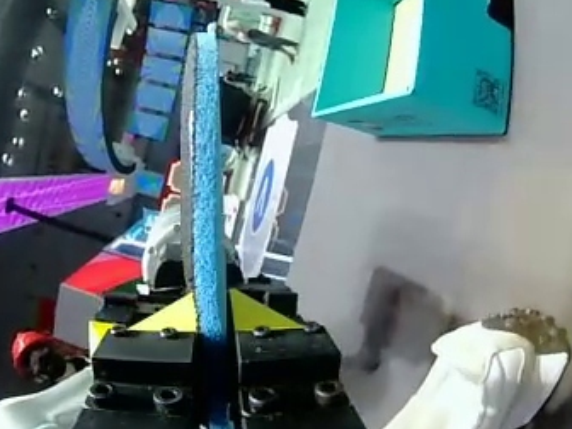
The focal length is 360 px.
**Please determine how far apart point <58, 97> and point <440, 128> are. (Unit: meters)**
Roughly 8.947 meters.

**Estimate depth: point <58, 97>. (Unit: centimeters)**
Roughly 697.6 centimeters.

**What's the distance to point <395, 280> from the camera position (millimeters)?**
Roughly 529 millimeters.

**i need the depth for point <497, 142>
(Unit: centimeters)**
Roughly 36.4 centimeters.

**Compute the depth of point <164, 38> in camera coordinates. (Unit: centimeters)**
Roughly 708.9 centimeters.

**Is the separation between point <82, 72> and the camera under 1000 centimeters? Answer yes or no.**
Yes.

